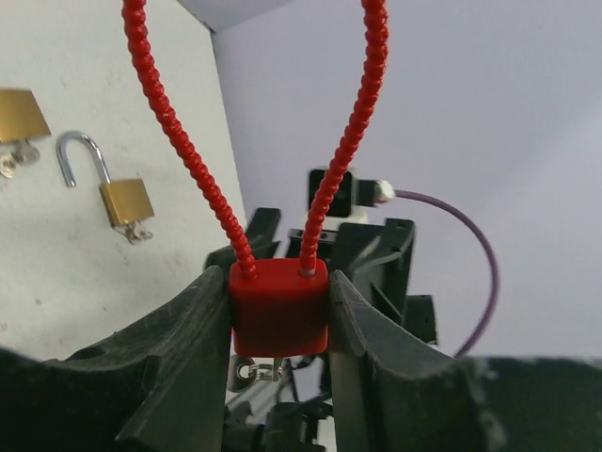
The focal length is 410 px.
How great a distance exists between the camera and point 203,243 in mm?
642

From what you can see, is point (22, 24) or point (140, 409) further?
point (22, 24)

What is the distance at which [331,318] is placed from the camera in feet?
0.376

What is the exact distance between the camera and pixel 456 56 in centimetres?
77.5

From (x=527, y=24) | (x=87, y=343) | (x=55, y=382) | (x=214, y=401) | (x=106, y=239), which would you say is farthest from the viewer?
(x=527, y=24)

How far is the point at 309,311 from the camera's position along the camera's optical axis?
131 millimetres

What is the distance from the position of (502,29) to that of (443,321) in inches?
21.62

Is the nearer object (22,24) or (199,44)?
(22,24)

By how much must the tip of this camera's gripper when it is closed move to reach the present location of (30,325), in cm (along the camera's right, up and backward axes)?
(-22.5, -6.7, -19.2)

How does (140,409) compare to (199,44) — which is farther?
(199,44)

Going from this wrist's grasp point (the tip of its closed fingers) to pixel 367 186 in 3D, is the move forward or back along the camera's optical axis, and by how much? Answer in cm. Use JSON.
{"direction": "forward", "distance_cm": 20.8}

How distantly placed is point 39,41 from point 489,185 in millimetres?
716

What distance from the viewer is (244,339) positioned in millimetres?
133

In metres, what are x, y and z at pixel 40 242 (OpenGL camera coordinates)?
(-0.241, -0.015, -0.369)

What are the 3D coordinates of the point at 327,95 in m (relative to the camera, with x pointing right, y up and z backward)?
(0.055, 0.268, -0.842)

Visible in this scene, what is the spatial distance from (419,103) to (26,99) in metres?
0.651

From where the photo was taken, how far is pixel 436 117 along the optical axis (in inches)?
30.75

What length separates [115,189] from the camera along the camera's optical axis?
46.1cm

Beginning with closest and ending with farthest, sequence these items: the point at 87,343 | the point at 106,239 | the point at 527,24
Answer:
1. the point at 87,343
2. the point at 106,239
3. the point at 527,24

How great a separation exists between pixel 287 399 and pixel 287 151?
0.508 metres

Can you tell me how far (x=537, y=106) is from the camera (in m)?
0.734

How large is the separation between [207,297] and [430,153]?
0.742 metres

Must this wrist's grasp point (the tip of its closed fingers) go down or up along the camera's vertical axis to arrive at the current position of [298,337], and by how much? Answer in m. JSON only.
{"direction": "down", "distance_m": 0.018}

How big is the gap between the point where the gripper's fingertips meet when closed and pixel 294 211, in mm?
703

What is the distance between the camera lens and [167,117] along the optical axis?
0.107 m

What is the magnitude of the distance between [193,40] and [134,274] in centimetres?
50.8

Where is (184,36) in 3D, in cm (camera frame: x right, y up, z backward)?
(-21.5, 34.9, -74.6)
